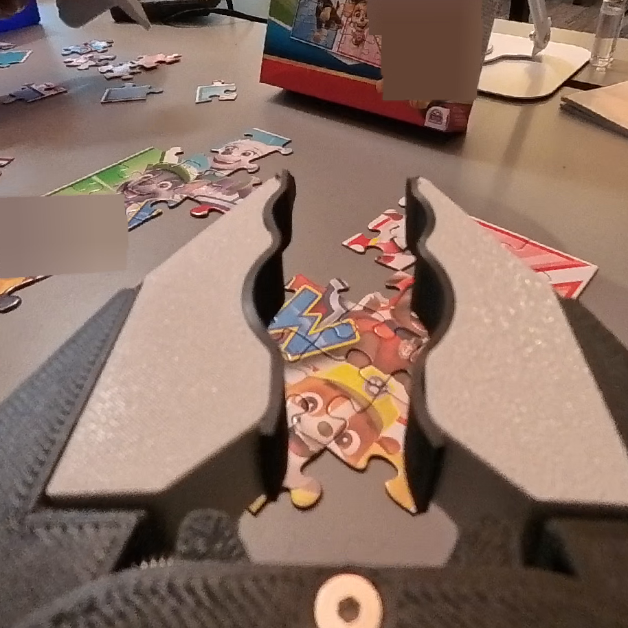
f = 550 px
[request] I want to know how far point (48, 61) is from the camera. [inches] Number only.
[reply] 22.2
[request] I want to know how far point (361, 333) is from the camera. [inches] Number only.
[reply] 9.9
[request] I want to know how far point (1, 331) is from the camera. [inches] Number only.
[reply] 10.6
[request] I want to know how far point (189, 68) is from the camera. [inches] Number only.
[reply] 20.9
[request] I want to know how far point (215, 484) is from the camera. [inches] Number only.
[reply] 2.8
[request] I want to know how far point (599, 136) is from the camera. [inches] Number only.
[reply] 14.9
